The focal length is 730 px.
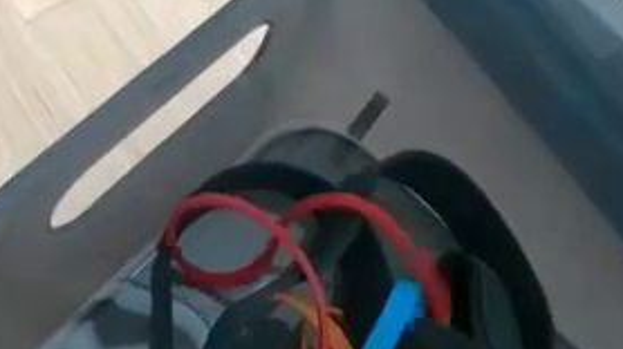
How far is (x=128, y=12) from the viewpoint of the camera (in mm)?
208

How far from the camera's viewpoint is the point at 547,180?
20.4 cm

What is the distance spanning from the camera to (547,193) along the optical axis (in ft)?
0.684

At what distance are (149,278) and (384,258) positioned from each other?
0.193 ft

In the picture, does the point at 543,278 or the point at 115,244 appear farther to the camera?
the point at 543,278

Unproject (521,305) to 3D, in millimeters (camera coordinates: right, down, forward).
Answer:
(54, 34, 187)

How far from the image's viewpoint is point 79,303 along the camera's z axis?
0.556ft

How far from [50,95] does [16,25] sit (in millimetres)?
23

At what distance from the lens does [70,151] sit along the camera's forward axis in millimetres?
111

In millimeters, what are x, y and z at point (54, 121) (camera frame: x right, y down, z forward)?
(-68, -14, 190)

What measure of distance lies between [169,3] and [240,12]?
0.092 meters

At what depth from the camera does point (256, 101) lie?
17.0 centimetres

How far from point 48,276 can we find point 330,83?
0.090 metres

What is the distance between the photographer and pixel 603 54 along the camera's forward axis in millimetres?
148

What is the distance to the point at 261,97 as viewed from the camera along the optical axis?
170 millimetres

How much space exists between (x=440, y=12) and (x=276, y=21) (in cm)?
4.1

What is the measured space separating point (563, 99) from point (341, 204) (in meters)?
0.056

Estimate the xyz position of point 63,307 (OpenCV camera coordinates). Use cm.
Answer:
(-5.7, 3.1, 16.1)

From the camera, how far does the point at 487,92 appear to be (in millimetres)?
180
